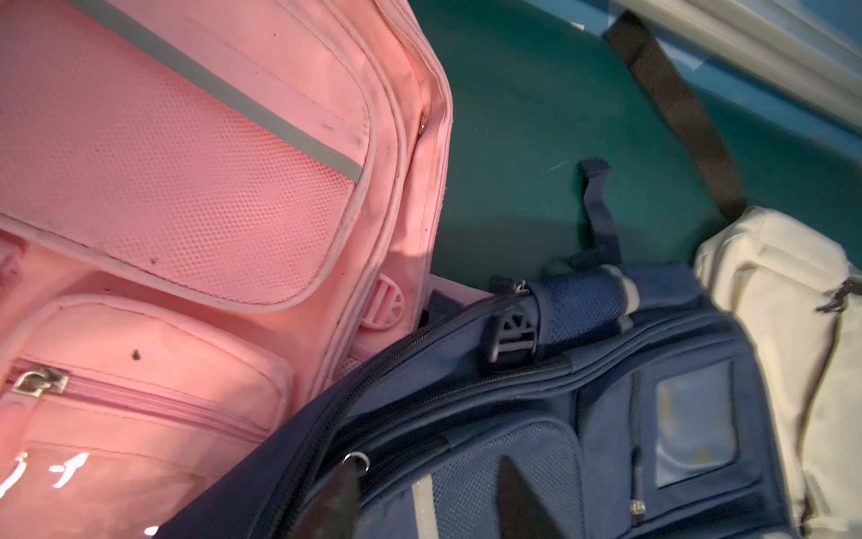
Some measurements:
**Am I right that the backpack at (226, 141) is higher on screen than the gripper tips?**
Yes.

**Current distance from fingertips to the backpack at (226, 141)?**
16.0 cm away.

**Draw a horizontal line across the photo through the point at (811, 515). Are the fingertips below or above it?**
In the photo, the fingertips are above the point at (811, 515).

